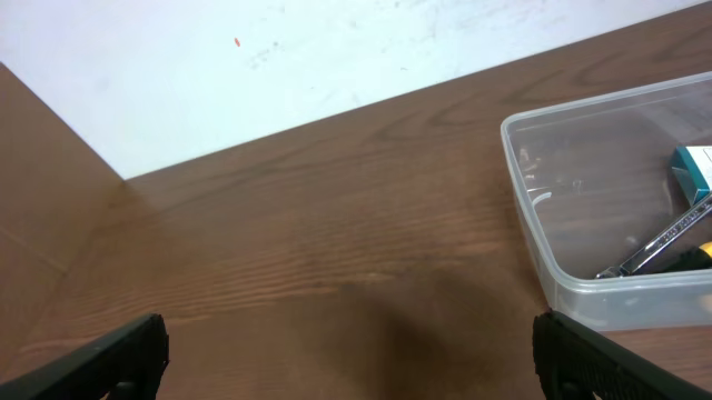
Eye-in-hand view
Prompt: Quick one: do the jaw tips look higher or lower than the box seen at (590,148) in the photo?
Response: Lower

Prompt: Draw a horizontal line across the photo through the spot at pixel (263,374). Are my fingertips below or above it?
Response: Above

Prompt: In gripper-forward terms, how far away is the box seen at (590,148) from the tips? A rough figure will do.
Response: 28 centimetres

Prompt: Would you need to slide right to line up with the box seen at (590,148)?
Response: Yep

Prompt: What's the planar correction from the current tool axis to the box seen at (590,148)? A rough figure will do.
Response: Right: 24 centimetres, then down: 4 centimetres

